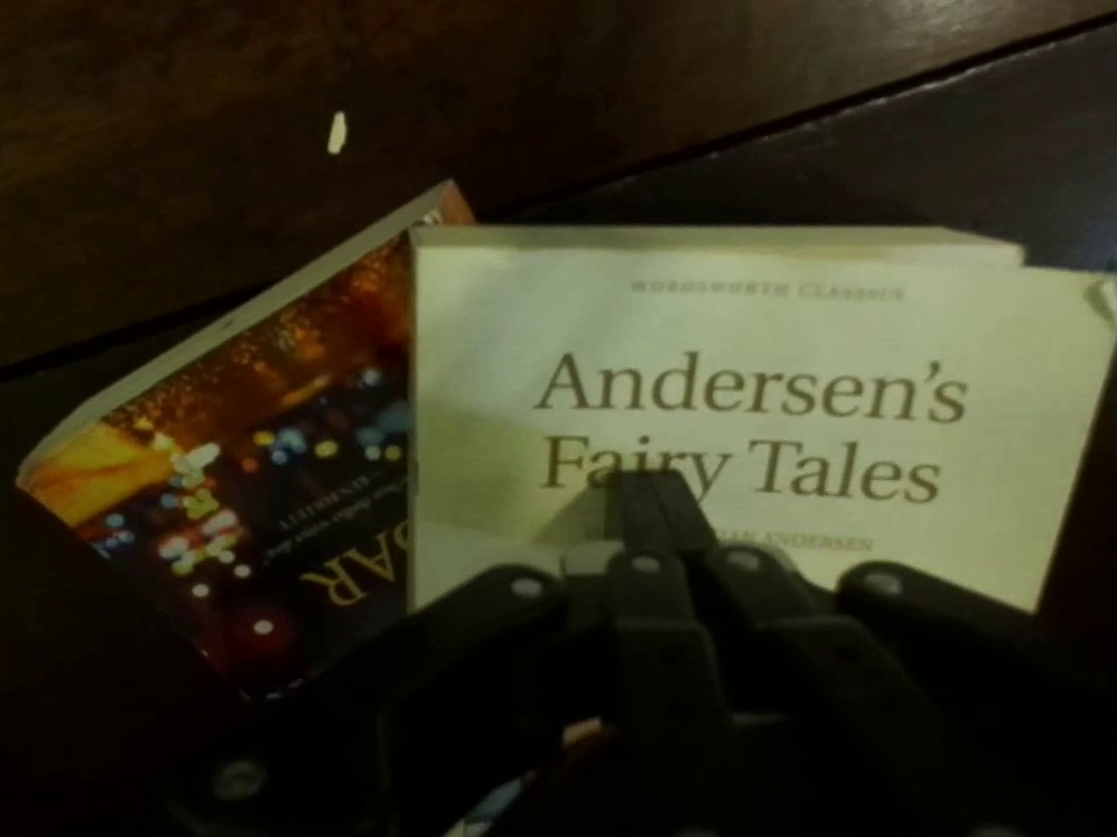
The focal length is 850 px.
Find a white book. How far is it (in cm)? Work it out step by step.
Pixel: (856, 379)
Opposite edges: (416, 415), (1093, 419)
Apparent span = √((1093 − 416)² + (419 − 415)²) = 677 px
True span ≈ 12.7 cm
Distance from the camera = focal length × true span / apparent span = 850 × 12.7 / 677 = 15.9 cm
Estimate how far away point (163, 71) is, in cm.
18.4
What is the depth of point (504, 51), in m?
0.184
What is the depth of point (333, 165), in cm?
19.1
